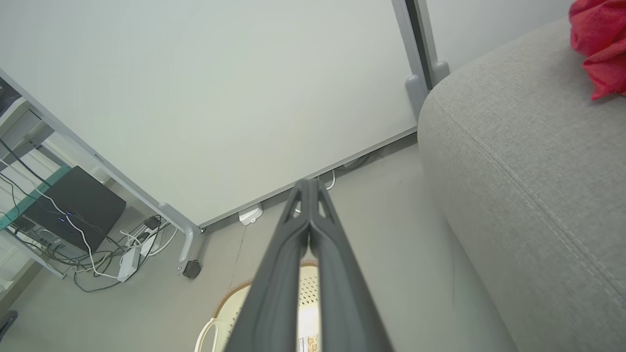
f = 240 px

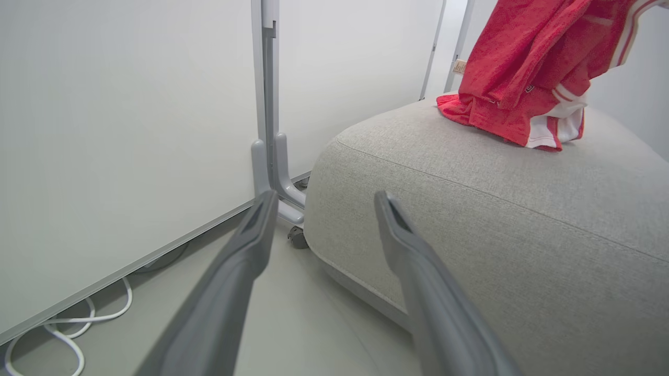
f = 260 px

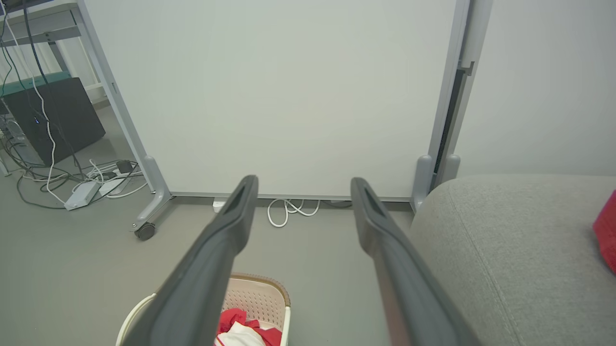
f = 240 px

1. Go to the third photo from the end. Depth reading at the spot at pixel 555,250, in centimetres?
17.6 centimeters, roughly.
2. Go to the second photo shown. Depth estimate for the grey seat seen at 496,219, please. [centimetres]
Close to 28.3 centimeters.
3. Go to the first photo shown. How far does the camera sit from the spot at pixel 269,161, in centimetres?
The spot at pixel 269,161 sits about 80.6 centimeters away.
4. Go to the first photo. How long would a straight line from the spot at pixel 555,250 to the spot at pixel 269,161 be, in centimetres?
That's roughly 71.8 centimeters.
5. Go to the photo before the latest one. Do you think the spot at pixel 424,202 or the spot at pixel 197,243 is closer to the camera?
It looks like the spot at pixel 424,202 is nearer.
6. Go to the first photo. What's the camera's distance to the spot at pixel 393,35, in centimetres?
I'd say 59.3 centimeters.
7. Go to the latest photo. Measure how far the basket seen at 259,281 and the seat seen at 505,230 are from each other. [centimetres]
My estimate is 43.8 centimeters.
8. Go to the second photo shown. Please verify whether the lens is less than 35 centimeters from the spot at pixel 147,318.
No
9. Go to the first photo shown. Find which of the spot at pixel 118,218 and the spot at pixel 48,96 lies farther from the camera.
The spot at pixel 118,218 is the farther one.
